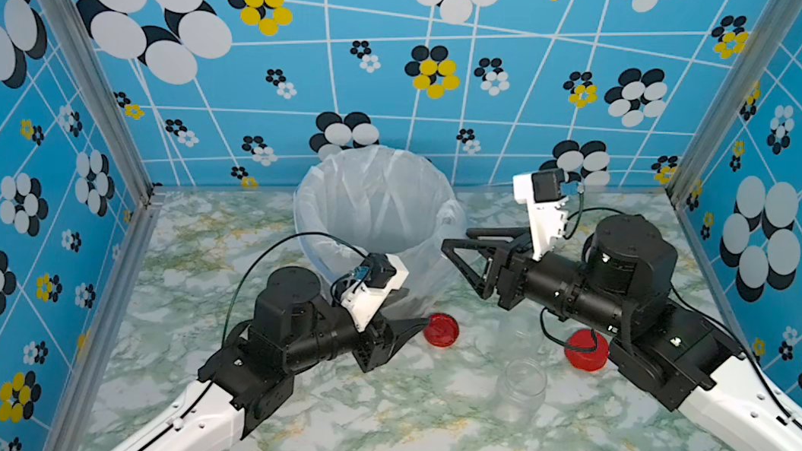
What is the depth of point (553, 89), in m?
1.074
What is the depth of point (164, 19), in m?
0.967
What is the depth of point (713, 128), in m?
1.101
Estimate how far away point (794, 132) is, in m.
0.940
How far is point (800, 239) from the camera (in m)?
0.914
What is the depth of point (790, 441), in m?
0.442
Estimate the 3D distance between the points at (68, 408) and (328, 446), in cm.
46.9
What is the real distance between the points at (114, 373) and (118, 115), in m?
0.499
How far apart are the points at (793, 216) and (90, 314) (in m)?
1.259
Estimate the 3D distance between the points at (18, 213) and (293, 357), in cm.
54.1
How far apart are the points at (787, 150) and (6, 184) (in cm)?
125.6
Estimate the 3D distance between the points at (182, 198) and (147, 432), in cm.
79.8
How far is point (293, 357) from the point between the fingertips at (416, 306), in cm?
18.7
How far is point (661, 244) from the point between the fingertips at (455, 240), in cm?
22.9
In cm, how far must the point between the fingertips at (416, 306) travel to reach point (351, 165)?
29.1
